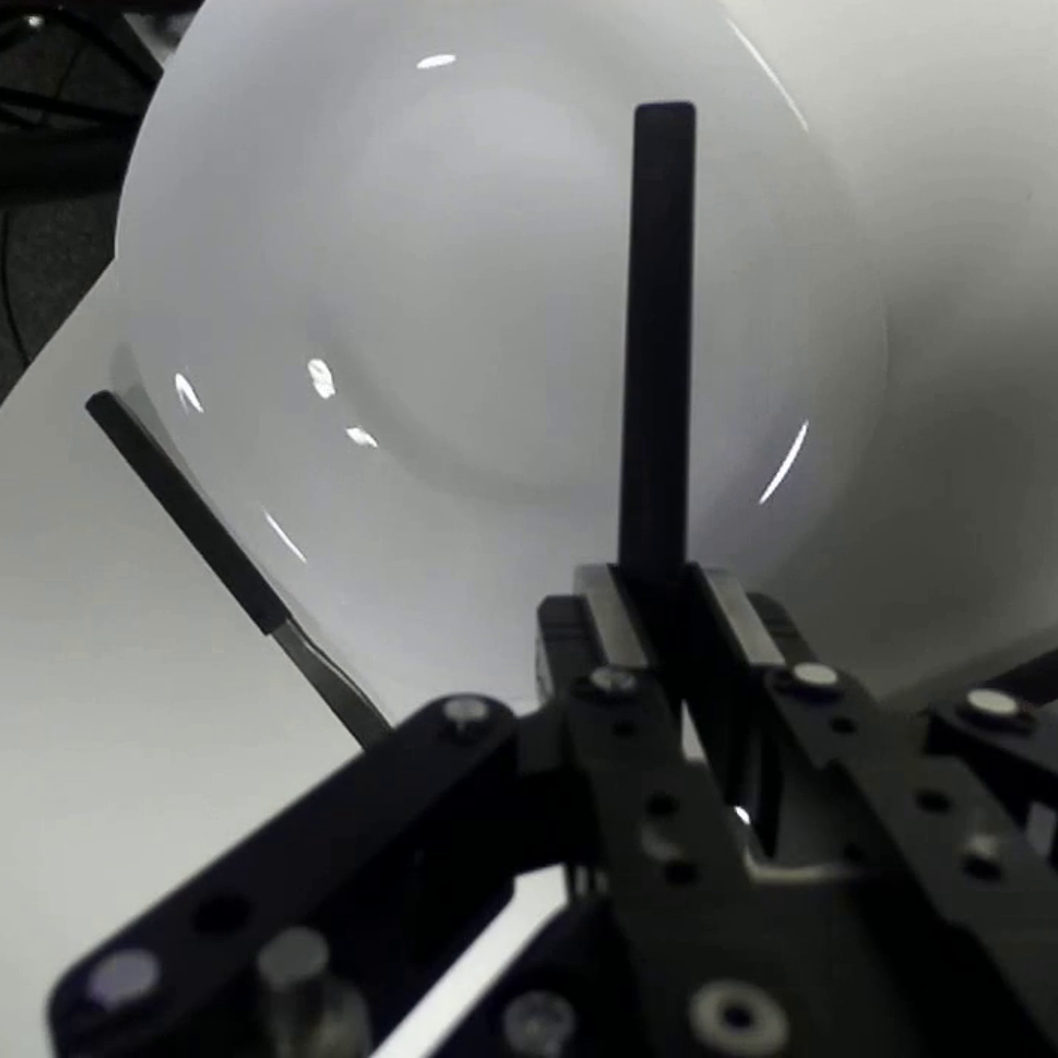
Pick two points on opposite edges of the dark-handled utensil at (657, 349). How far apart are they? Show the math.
Physical size ~ 7.7 cm
Opposite edges: (652, 579), (663, 102)
Size in pixels = sqrt((663 - 652)**2 + (579 - 102)**2) = 477 px
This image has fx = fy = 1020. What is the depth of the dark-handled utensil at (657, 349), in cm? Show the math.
Depth = focal length * physical size / size in pixels = 1020 * 7.7 / 477 = 16.5 cm
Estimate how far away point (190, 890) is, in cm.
9.2
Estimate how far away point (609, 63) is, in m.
0.252
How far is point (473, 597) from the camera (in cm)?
32.7
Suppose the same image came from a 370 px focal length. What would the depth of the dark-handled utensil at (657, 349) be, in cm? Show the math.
Depth = focal length * physical size / size in pixels = 370 * 7.7 / 477 = 6.0 cm
